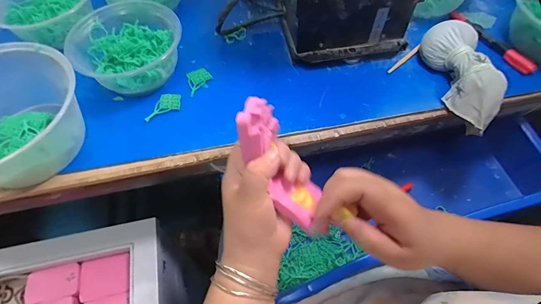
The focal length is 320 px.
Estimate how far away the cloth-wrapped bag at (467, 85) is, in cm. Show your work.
Endpoints: (430, 28), (491, 121)
Physical span ≈ 13.9 cm
Apparent span = √((491 − 430)² + (121 − 28)²) = 111 px
Depth = focal length × physical span ÷ apparent span = 320 × 13.9 ÷ 111 = 40.1 cm
